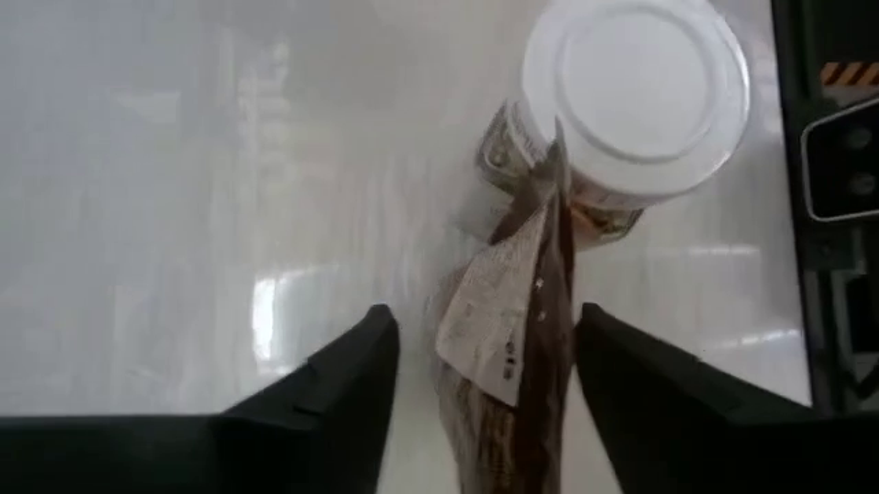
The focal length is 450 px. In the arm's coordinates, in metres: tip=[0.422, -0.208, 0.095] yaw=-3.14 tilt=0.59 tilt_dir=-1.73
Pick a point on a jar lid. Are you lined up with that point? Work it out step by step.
Jar lid: pixel (639, 83)
Going straight down, the gripper lands at: (484, 328)
Gap right in the image: about 0.021 m
Gap up in the image: about 0.042 m
Image right, in the arm's axes = (cos(yaw), sin(yaw)) = (cos(-3.14), sin(-3.14)) = (-1.000, -0.002)
Image up, in the arm's axes = (-sin(yaw), cos(yaw)) = (0.002, -1.000)
Move = gap right * image right + gap up * image up = 0.021 * (-1.000, -0.002) + 0.042 * (0.002, -1.000) = (-0.021, -0.042) m
New position = tip + move = (0.422, -0.208) + (-0.021, -0.042) = (0.401, -0.250) m
Length of the move = sqrt((-0.021)^2 + (-0.042)^2) = 0.047 m
Lined up (within 0.02 m)? 0.047 >= 0.02, so no
